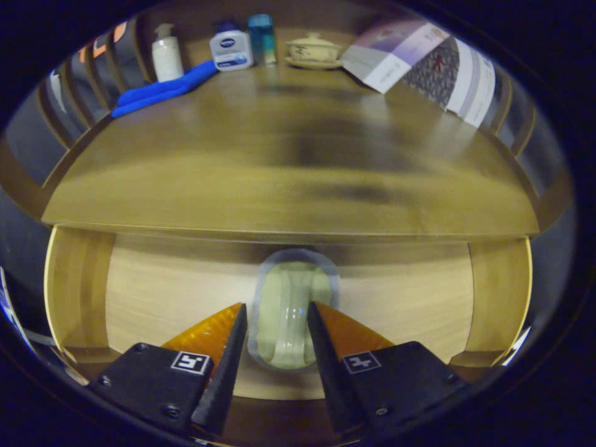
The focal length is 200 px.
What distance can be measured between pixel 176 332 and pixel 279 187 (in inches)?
7.42

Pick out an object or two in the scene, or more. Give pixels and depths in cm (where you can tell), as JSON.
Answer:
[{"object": "open booklet", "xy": [423, 66]}, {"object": "white pump bottle", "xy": [167, 54]}, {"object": "drawer", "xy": [163, 292], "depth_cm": 15.9}, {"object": "teal bottle", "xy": [262, 39]}, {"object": "saucer", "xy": [314, 66]}, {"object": "blue cloth", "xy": [160, 92]}]

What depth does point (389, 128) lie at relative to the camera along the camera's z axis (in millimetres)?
114

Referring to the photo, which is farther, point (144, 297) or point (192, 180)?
point (144, 297)

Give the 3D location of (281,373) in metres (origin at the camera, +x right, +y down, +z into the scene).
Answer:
(-0.010, 0.155, 0.129)

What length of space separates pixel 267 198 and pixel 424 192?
79mm

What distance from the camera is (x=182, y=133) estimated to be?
0.345 feet

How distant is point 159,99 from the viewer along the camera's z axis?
146 millimetres

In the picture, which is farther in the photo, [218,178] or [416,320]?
[416,320]

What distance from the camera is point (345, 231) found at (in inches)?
3.01

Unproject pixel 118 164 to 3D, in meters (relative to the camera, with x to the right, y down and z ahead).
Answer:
(-0.129, -0.051, 0.093)

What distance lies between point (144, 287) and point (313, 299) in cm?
17.9

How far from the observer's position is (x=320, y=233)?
7.6 centimetres

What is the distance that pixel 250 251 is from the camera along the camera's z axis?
0.186 metres

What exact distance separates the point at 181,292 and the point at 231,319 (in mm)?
95

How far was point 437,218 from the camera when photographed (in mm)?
80

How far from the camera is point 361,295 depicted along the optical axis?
169mm
